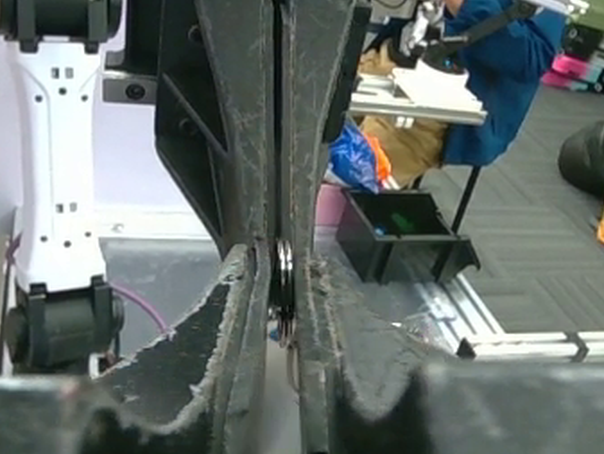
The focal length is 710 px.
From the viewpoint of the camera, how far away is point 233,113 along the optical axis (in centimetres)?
16.2

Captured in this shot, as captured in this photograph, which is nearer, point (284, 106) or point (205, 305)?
point (205, 305)

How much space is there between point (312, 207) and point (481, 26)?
135.0cm

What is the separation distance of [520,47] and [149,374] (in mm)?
1496

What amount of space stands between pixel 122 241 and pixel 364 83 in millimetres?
790

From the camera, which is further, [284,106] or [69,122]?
[69,122]

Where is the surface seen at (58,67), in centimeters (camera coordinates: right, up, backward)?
(-18.4, 12.0, -52.1)

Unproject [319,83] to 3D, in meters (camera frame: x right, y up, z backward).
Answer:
(0.004, 0.034, -0.166)

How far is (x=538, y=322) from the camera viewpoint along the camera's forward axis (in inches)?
95.12

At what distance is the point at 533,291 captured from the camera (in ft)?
8.458

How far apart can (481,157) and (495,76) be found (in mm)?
200

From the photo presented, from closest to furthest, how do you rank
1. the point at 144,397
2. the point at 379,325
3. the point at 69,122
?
1. the point at 144,397
2. the point at 379,325
3. the point at 69,122

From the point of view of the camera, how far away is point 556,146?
3889mm

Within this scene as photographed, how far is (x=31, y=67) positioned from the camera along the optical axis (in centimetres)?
51.1

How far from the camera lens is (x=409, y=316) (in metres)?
0.892

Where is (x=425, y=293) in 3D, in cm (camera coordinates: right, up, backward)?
(16.4, -8.7, -94.3)

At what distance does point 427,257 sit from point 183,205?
329mm

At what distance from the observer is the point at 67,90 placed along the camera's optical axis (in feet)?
1.737

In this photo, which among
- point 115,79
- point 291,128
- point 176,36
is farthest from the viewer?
point 115,79

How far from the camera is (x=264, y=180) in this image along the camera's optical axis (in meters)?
0.162

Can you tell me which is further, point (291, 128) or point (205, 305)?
point (291, 128)

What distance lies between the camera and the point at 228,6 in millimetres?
162

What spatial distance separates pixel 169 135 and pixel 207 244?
71.3 cm
